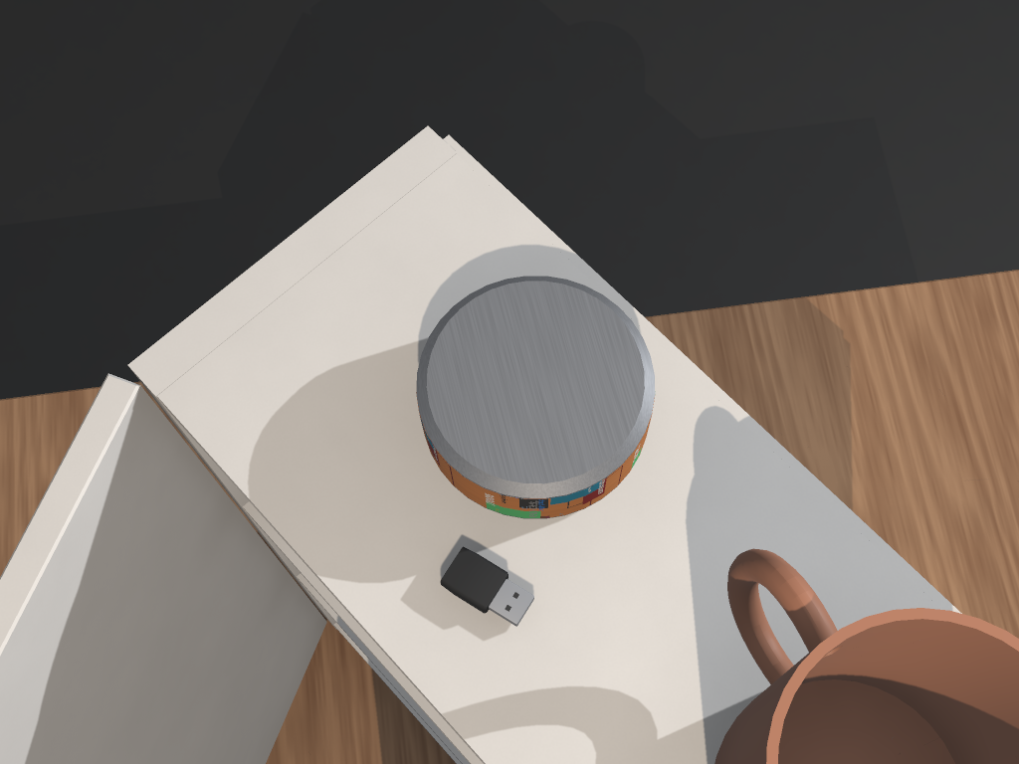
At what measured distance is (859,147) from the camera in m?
1.959

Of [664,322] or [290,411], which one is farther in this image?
[664,322]

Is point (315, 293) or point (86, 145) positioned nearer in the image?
point (315, 293)

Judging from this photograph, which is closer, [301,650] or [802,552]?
[802,552]

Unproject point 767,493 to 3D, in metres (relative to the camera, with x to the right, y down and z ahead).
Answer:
(0.095, 0.041, 0.477)

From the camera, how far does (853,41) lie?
2028mm

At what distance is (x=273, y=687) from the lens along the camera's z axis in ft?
2.816

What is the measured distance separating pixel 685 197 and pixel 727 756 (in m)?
1.584

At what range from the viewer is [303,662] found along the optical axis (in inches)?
36.05

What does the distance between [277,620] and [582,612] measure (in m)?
0.393

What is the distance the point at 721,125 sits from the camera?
6.487 ft

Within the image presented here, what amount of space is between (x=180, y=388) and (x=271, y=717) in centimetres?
44.7

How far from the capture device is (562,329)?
18.29 inches

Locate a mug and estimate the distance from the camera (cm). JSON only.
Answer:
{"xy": [872, 682], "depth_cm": 44.3}

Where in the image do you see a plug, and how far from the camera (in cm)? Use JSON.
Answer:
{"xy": [486, 587], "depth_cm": 45.8}

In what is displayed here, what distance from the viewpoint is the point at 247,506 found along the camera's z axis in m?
0.641

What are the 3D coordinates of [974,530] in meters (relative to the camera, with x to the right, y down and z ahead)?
(0.346, 0.111, 0.966)

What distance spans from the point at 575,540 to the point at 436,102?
5.284ft

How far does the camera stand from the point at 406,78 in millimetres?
2019
